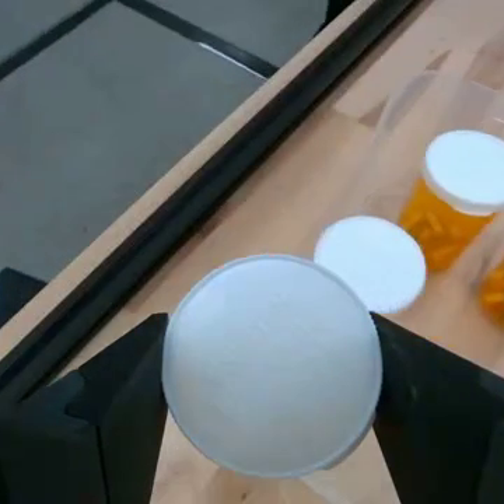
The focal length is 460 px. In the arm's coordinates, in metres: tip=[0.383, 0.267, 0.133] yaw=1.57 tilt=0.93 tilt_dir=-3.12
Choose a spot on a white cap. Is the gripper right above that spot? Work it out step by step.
White cap: at (269, 366)
Where the gripper would land: (269, 335)
Gap right in the picture ≈ -0.001 m
Gap up in the picture ≈ -0.014 m
Picture right, in the arm's axes = (cos(yaw), sin(yaw)) = (cos(1.57), sin(1.57)) = (0.001, 1.000)
Picture up, in the arm's axes = (-sin(yaw), cos(yaw)) = (-1.000, 0.001)
Move = gap right × picture right + gap up × picture up = -0.001 × (0.001, 1.000) + (-0.014) × (-1.000, 0.001) = (0.014, -0.001) m
Target = tip + move = (0.383, 0.267) + (0.014, -0.001) = (0.397, 0.266) m
Length of the move = √(0.014² + (-0.001)²) = 0.014 m
Lined up (within 0.02 m)? 0.014 < 0.02, so yes
